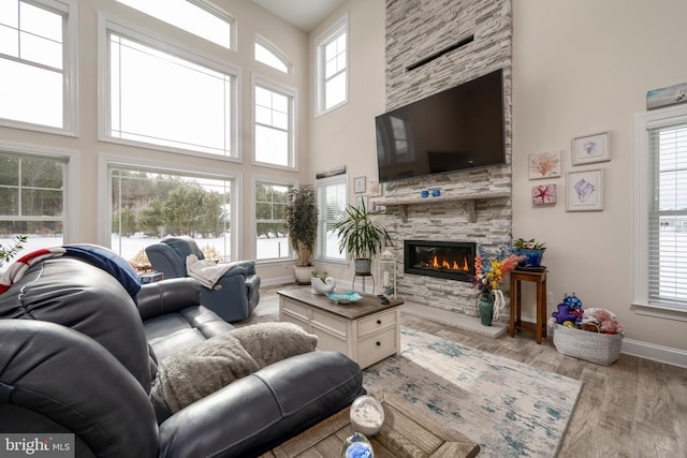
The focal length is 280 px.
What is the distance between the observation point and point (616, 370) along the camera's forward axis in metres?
2.23

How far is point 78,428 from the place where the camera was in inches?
21.7

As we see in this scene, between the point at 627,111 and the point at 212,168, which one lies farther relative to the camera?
the point at 212,168

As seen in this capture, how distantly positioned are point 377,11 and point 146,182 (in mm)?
4529

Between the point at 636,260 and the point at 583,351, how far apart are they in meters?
0.93

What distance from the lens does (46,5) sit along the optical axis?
11.2 ft

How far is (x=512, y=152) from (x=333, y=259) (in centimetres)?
343

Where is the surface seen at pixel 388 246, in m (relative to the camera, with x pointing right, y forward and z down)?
(0.71, 4.52, 0.27)

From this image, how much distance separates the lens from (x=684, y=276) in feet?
7.55

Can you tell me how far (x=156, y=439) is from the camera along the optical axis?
65cm

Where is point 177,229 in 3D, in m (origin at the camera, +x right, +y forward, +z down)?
(-2.61, 4.46, 0.00)

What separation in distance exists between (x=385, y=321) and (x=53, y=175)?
4332mm

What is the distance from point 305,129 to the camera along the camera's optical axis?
236 inches

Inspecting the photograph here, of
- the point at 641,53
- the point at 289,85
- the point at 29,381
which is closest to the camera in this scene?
the point at 29,381

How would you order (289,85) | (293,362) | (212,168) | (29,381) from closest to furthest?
1. (29,381)
2. (293,362)
3. (212,168)
4. (289,85)

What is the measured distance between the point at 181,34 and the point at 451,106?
13.8ft

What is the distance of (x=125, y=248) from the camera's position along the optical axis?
399cm

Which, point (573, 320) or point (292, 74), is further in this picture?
point (292, 74)

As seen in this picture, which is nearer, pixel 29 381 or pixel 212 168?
pixel 29 381

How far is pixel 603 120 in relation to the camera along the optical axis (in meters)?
2.64

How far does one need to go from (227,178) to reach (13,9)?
2.96m

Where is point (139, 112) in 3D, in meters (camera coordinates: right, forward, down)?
(-2.97, 4.12, -1.70)

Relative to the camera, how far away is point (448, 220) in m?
3.76
